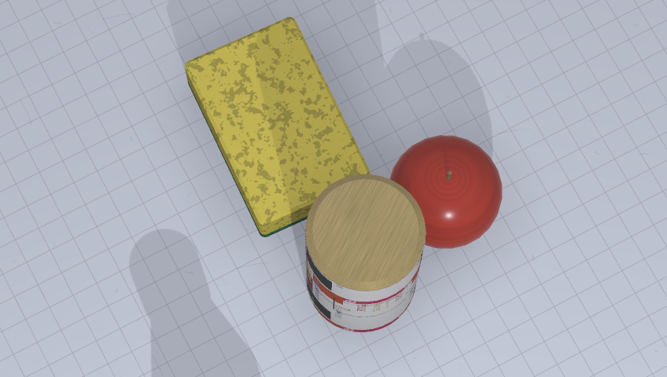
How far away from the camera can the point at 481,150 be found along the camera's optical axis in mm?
1197

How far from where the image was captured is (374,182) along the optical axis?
111.2 centimetres

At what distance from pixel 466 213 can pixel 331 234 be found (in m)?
0.107

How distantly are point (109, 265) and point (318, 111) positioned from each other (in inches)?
6.17

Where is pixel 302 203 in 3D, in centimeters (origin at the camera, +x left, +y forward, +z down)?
(1.8, 120.0, 0.9)

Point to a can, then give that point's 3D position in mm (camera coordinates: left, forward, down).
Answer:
(363,252), at (-16, 1102, 35)

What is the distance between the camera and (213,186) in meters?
1.238

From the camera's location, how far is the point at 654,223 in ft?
4.047

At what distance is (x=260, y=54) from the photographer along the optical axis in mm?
1225

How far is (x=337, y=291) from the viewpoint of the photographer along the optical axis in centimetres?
111.8

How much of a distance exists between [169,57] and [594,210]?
27.8cm

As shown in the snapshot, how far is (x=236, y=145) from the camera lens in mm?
1209

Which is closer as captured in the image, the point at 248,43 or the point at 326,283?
the point at 326,283

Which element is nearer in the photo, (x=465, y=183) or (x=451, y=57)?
(x=465, y=183)

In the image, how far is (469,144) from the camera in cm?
119.4

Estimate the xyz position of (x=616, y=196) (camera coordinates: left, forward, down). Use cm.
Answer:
(-17.3, 123.8, 0.5)

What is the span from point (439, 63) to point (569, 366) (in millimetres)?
205
